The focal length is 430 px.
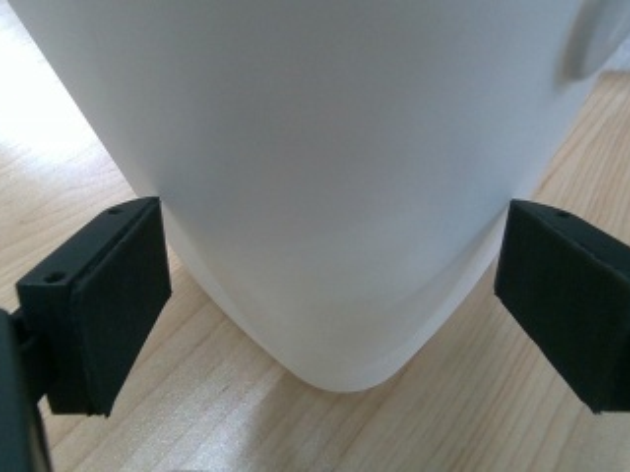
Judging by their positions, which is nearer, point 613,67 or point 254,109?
point 254,109

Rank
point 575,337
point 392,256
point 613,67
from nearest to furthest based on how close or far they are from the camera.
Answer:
1. point 575,337
2. point 392,256
3. point 613,67

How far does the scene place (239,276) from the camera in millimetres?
115

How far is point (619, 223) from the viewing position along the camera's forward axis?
0.574 feet

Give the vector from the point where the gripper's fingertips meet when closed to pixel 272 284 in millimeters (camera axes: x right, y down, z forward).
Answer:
(-14, 17, 1)

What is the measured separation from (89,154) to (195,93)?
183mm

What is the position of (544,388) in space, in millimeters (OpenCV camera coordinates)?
(74, 49, 138)

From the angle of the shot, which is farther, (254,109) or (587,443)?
(587,443)

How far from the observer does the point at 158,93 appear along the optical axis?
77 mm

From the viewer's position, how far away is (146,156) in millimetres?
94

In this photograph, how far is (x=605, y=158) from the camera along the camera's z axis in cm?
19.7

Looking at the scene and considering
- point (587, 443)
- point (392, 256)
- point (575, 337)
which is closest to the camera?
point (575, 337)

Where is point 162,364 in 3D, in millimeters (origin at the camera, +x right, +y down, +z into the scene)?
(-55, 46, 152)

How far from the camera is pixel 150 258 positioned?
9.5cm

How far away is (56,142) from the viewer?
234 mm

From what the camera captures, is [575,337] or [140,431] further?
[140,431]

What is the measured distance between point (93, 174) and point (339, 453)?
0.178 meters

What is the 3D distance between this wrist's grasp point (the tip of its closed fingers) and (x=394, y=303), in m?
0.029

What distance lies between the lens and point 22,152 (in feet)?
0.759

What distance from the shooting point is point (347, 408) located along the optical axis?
0.138 metres

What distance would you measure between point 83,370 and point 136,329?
18 millimetres

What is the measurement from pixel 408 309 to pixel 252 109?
2.81 inches

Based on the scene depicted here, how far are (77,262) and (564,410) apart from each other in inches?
5.61

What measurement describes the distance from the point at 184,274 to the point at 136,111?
0.101 metres

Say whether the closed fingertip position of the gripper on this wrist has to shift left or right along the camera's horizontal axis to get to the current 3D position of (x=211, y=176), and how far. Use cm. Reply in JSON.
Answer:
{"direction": "left", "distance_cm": 2.5}

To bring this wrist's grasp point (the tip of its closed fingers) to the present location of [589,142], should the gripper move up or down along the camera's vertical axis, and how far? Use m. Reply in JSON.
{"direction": "up", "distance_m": 0.040}

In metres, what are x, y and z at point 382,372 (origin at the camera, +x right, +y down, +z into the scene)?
(0.022, 0.045, 0.139)
